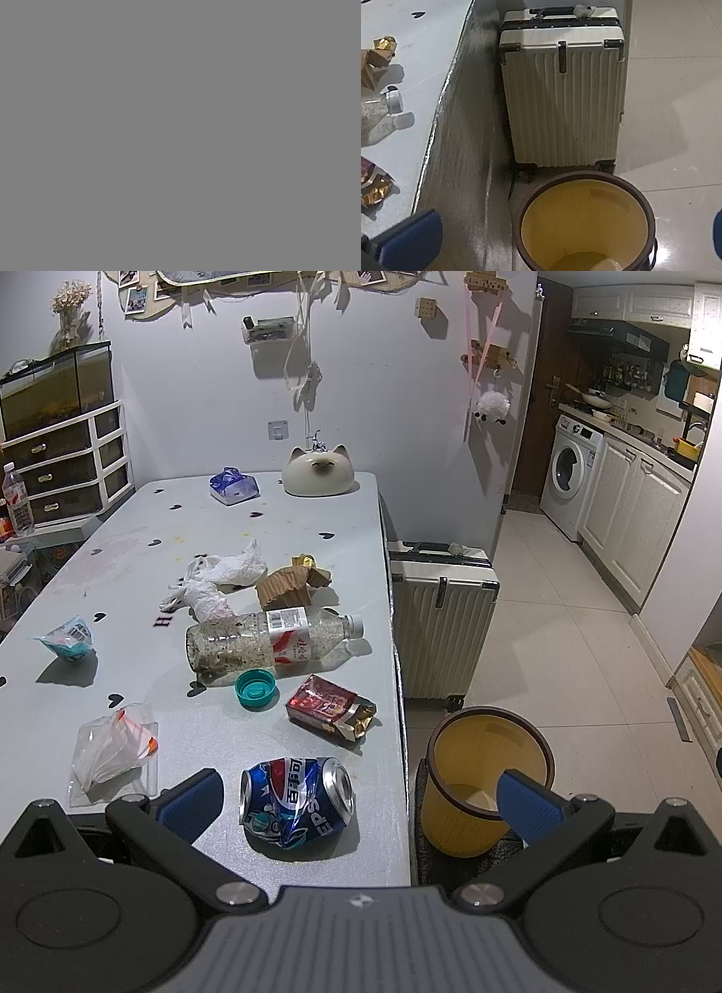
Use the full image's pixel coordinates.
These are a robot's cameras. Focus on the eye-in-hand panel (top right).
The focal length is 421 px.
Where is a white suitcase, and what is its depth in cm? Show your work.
Location: (563, 86)
Endpoints: (503, 87), (625, 89)
Size in the image = sqrt((625 - 503)**2 + (89 - 87)**2) = 122 px
Actual size ~ 34.6 cm
Depth = focal length * actual size / size in the image = 421 * 34.6 / 122 = 119.4 cm
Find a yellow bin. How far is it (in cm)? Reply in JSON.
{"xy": [586, 252], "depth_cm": 92.3}
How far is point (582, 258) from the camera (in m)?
0.919
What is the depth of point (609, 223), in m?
0.855
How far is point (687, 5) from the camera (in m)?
2.421
